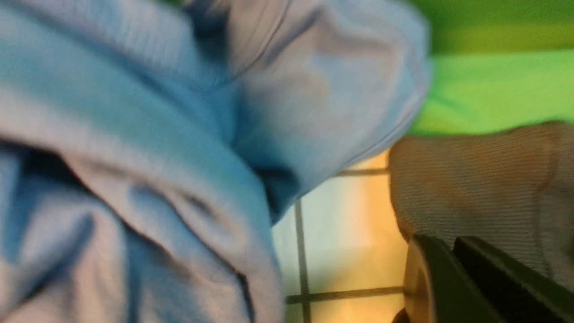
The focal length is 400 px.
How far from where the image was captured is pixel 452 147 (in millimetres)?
144

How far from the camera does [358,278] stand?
0.135 m

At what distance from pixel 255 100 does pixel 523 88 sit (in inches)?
3.80

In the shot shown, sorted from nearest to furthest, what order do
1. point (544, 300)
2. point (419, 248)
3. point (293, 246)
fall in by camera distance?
1. point (544, 300)
2. point (419, 248)
3. point (293, 246)

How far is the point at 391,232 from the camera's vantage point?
13.9 centimetres

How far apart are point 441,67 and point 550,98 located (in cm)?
4.1

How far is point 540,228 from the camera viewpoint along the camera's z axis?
13.7 cm

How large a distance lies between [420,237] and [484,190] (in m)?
0.040

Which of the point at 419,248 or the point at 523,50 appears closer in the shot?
the point at 419,248

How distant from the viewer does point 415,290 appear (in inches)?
4.32

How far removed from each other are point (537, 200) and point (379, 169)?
54 millimetres

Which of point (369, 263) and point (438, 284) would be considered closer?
point (438, 284)

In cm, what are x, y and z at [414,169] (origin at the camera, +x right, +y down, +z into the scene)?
(4.4, 0.1, 14.1)

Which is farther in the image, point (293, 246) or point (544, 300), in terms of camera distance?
point (293, 246)

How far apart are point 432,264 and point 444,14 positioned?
0.086m

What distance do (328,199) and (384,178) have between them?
0.070ft

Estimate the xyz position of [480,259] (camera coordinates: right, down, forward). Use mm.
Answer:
(48, 23, 101)

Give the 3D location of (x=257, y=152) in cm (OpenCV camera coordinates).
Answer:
(-0.9, -0.4, 11.9)

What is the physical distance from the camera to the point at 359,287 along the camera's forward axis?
13.4cm

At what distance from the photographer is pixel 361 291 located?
0.440 ft

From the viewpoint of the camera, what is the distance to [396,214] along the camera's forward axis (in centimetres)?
13.9

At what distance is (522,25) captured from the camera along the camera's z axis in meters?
0.140

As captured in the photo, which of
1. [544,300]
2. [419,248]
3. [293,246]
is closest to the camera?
[544,300]
